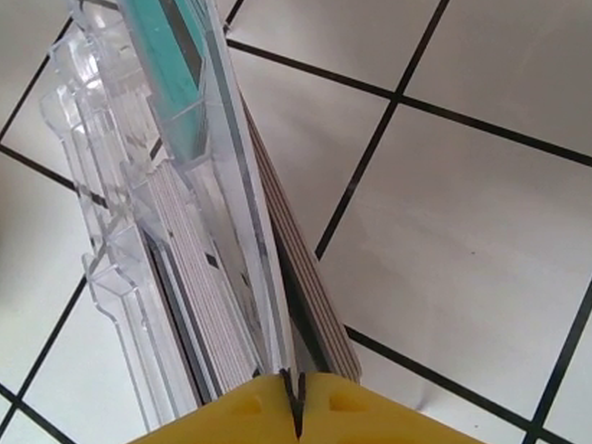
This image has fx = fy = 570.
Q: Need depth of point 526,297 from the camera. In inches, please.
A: 8.4 in.
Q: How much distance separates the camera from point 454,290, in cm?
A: 22.2 cm.
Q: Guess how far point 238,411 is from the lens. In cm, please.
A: 7.9 cm.
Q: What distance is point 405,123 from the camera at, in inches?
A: 9.7 in.
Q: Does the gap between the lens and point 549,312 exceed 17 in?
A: No.
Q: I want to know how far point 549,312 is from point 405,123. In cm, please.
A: 9.5 cm.
